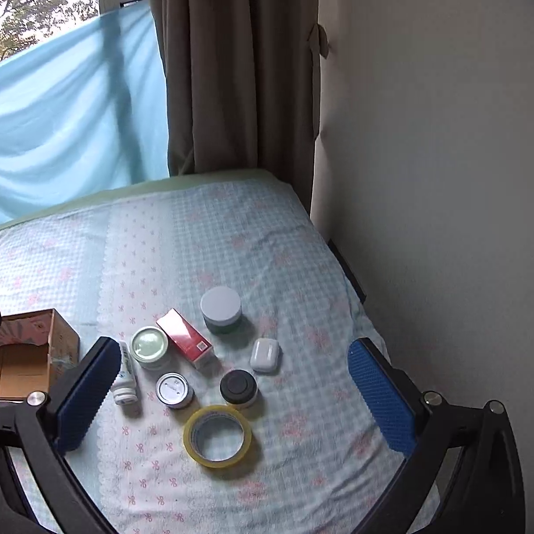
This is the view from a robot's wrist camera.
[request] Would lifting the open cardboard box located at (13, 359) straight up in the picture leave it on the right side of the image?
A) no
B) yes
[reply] A
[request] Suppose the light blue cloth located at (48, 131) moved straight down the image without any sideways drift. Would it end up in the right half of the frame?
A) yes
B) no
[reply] B
